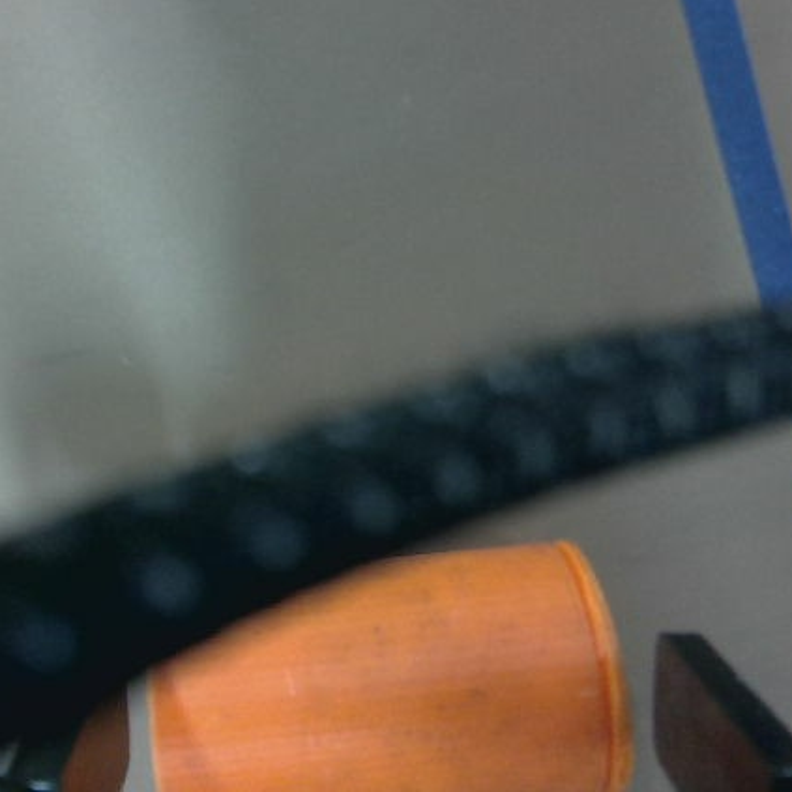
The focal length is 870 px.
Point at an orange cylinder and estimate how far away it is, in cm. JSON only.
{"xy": [450, 671], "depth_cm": 14.6}
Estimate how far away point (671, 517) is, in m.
0.185
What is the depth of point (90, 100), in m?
0.172
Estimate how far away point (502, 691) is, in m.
0.145
